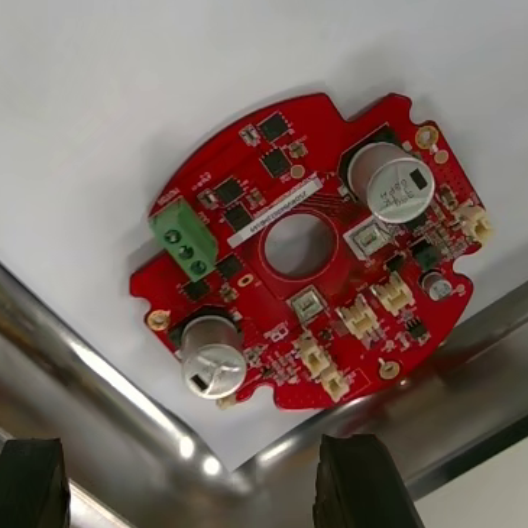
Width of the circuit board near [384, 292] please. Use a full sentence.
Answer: Side to side, the width of the circuit board near [384, 292] is about 9.3 cm.
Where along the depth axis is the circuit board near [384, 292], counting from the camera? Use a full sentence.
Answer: The circuit board near [384, 292] has a depth from the camera of 15.0 cm.
